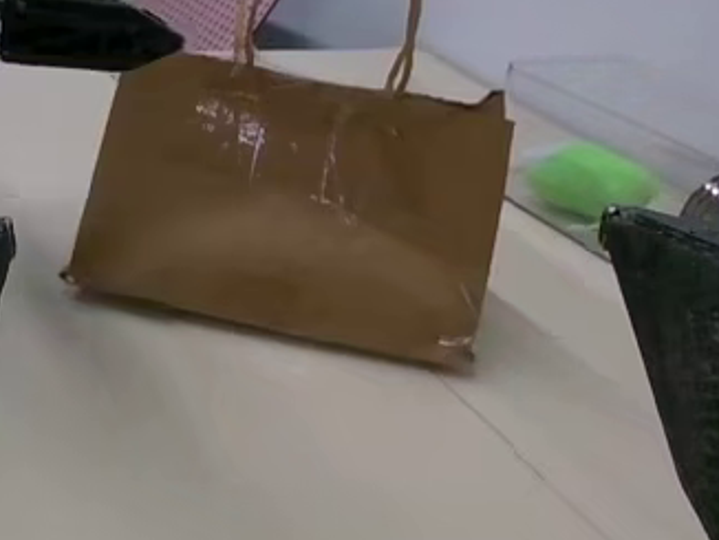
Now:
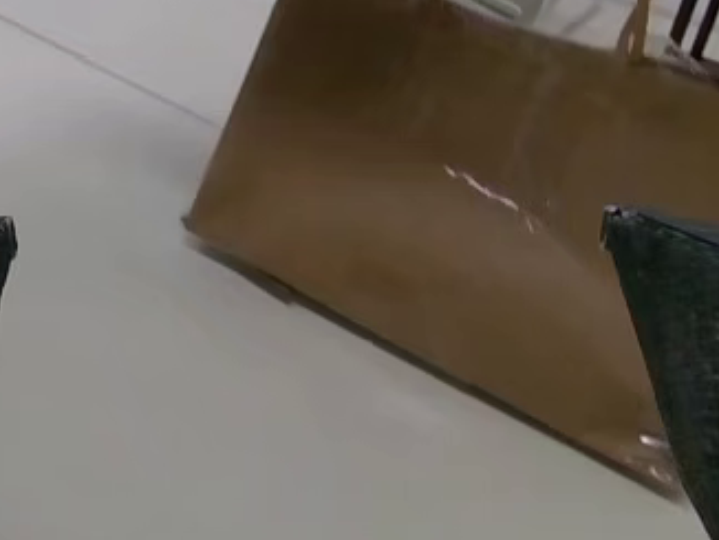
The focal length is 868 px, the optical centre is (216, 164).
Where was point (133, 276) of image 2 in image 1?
[262, 491]
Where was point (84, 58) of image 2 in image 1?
hidden
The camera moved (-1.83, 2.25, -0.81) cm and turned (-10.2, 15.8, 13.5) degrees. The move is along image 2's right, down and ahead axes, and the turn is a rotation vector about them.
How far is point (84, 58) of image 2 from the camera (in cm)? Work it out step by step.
Match in image 1: hidden, so can't triangulate
Estimated depth ≈ 49.0 cm
